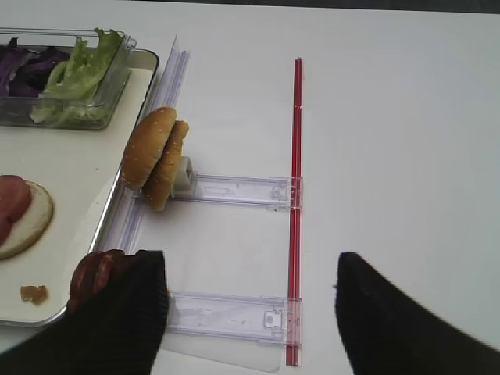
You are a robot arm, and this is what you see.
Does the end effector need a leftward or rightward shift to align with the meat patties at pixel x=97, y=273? left
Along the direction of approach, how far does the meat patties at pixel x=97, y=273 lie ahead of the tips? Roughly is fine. 14 centimetres
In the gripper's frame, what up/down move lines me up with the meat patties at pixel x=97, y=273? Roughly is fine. 10 centimetres down
